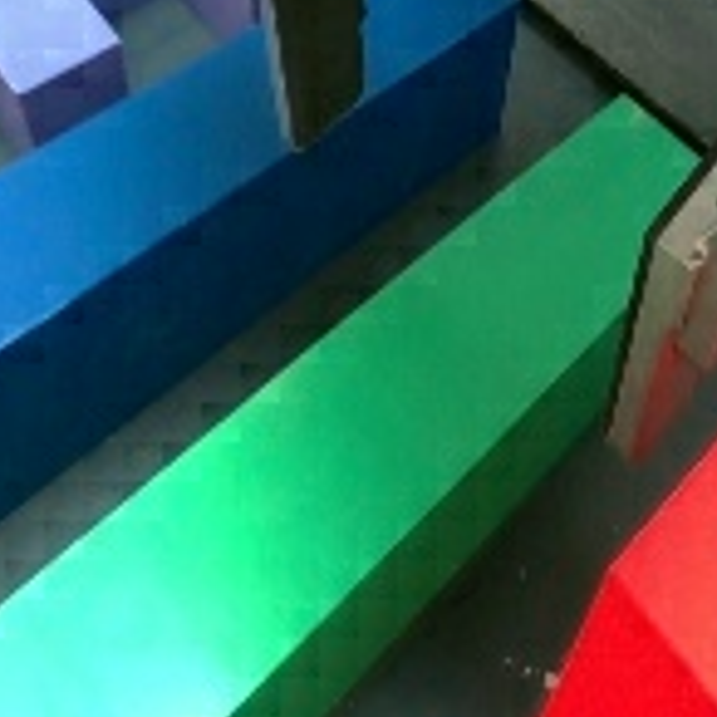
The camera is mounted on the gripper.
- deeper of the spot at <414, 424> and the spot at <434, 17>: the spot at <434, 17>
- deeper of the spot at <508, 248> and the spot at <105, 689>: the spot at <508, 248>
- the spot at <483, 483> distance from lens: 159 mm
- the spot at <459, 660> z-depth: 167 mm
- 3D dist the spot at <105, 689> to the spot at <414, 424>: 66 mm
